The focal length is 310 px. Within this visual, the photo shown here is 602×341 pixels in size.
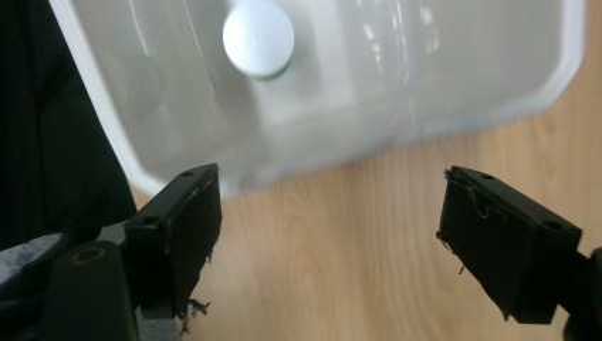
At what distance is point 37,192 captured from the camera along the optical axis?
0.877 ft

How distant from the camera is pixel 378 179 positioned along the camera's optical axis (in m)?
0.258

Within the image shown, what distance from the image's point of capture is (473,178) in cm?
8.8

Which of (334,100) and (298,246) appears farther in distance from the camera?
(298,246)

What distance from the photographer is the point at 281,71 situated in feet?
0.586

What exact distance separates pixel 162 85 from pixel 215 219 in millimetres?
158

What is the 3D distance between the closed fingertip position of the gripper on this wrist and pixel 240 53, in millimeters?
101

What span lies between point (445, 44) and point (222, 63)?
0.549ft

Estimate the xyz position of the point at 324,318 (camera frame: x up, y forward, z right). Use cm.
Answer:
(-13.9, 28.8, 2.2)

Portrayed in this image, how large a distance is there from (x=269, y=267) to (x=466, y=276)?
0.184m

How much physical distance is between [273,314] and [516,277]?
0.816 feet

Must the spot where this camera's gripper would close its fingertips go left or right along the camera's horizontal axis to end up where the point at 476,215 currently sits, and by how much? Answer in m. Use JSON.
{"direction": "right", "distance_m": 0.039}

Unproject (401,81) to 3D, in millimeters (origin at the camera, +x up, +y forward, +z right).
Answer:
(68, 238, 78)

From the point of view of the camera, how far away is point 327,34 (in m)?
0.227

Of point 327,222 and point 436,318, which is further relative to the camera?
point 436,318

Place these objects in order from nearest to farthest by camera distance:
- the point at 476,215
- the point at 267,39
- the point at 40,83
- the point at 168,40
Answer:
the point at 476,215, the point at 267,39, the point at 168,40, the point at 40,83

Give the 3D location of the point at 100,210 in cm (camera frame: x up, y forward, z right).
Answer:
(-3.9, 29.2, -19.1)

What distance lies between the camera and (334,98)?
23.8 cm

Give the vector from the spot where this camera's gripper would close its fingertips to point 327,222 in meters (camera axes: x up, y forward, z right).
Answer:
(-0.038, 0.152, 0.014)

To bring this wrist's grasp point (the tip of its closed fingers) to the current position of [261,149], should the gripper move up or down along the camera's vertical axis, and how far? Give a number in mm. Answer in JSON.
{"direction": "up", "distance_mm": 21}

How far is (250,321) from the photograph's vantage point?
0.925 feet

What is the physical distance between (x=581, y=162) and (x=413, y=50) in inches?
7.13

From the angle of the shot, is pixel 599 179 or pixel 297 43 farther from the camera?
pixel 599 179

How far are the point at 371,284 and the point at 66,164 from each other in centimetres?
29.2

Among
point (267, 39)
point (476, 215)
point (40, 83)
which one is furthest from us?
point (40, 83)

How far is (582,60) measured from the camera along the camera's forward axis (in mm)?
242

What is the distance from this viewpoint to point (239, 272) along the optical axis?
270mm
